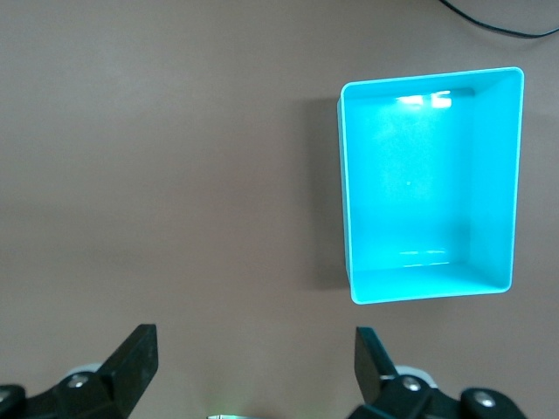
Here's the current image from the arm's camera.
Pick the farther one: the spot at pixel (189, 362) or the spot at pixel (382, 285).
spot at pixel (189, 362)
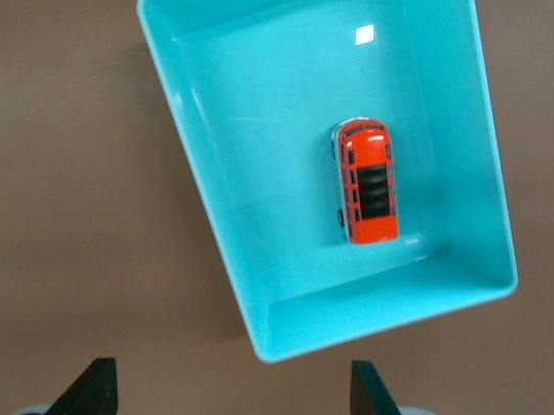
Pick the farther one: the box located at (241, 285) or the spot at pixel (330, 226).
spot at pixel (330, 226)
